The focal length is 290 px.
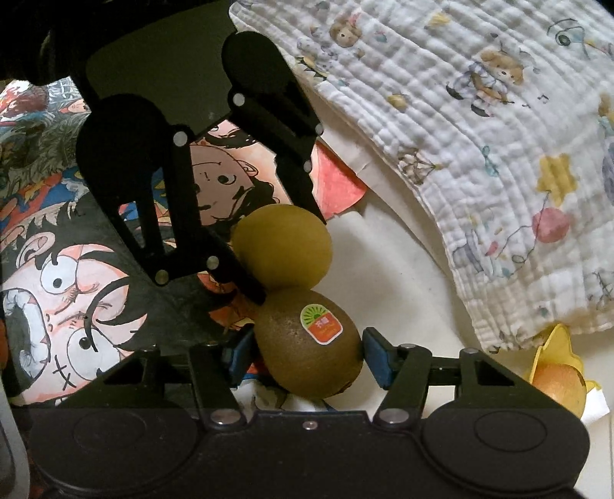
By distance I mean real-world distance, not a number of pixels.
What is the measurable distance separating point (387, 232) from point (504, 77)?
0.174m

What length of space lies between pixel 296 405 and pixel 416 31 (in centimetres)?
26.6

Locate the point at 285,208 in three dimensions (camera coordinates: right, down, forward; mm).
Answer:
(-15, -34, 170)

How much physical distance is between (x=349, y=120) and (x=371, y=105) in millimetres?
26

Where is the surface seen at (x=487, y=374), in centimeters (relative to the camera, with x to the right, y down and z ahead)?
(5.4, 3.4, 7.1)

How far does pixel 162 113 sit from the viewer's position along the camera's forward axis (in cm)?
10.1

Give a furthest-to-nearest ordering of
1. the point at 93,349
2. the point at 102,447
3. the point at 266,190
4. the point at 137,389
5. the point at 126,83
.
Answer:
the point at 266,190 > the point at 93,349 > the point at 126,83 > the point at 137,389 > the point at 102,447

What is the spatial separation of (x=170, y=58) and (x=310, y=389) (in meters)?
0.166

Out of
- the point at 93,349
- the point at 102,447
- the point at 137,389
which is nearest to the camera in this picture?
the point at 102,447

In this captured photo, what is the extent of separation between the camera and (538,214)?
0.443 feet

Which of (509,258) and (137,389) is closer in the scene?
(137,389)

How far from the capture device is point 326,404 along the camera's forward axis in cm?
16.0

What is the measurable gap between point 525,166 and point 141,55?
21.5cm

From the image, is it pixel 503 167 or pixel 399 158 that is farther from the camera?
pixel 399 158

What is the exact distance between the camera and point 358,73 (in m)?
0.192

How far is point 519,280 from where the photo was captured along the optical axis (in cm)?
15.7

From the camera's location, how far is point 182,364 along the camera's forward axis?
0.294 ft

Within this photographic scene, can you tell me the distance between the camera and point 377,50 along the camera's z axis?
6.80 inches

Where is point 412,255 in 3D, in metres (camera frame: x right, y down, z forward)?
(0.093, -0.009, 0.252)

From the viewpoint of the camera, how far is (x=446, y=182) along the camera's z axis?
0.592 ft

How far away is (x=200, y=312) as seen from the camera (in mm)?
160

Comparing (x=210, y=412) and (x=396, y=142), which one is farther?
(x=396, y=142)

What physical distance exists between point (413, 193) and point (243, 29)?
220mm
